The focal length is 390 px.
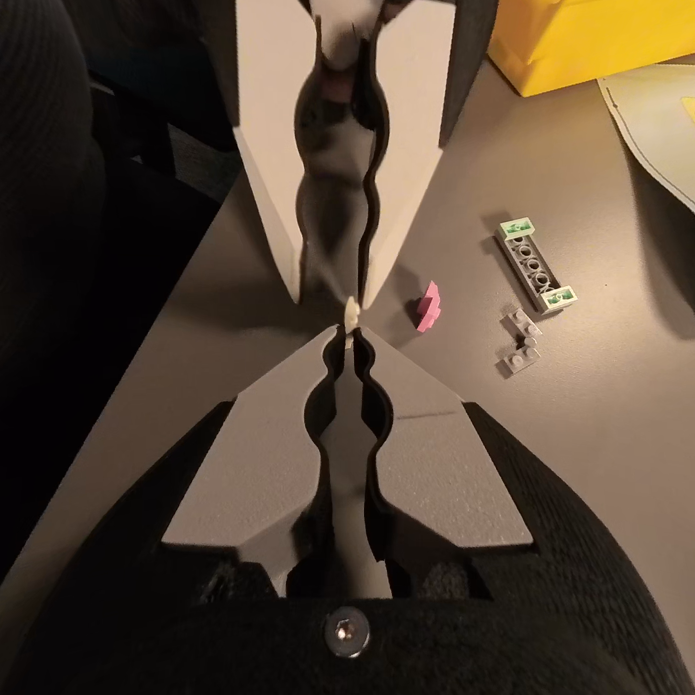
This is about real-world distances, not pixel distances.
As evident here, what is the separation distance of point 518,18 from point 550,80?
1.64 inches

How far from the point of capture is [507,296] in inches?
7.17

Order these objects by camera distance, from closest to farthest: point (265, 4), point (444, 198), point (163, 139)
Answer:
point (265, 4) → point (444, 198) → point (163, 139)

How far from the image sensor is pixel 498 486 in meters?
0.073

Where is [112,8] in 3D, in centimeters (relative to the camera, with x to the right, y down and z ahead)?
(-14.7, -21.0, 25.2)

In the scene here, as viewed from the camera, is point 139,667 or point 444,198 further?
point 444,198

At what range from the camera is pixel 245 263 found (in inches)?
6.96

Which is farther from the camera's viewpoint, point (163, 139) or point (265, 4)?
point (163, 139)

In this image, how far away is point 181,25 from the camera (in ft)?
0.817

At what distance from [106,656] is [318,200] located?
7.30 inches

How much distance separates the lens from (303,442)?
83 mm

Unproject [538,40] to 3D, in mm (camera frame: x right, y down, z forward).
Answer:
(94, -151, 197)

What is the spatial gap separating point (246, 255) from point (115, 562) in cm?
14.1

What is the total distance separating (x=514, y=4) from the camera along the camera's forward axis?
0.204m

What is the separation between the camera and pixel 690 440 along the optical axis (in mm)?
161

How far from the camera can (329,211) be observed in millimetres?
193

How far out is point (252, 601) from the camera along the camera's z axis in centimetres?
5.2

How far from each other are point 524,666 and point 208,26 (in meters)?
0.170

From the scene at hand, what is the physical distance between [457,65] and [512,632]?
0.155 meters

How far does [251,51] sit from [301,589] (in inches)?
6.93

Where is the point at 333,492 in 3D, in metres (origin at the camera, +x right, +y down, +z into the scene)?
(-0.005, 0.055, 0.141)

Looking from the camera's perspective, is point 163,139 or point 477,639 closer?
point 477,639

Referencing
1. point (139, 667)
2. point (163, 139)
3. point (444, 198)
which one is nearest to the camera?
point (139, 667)
